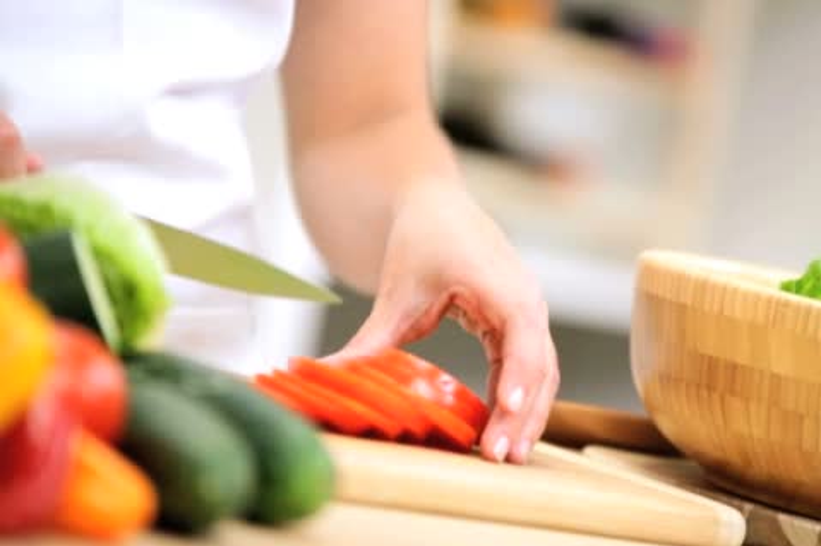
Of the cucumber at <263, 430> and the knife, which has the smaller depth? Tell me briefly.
Going with the cucumber.
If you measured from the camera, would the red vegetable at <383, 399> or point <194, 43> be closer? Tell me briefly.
Looks like the red vegetable at <383, 399>.
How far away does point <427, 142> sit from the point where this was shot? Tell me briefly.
1.83 m, roughly.
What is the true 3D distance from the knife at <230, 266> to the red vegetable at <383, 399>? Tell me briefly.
Best guess: 0.12 m.
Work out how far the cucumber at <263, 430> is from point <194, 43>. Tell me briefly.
~0.81 m
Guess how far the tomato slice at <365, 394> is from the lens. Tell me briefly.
The camera is 1.33 m from the tomato slice at <365, 394>.
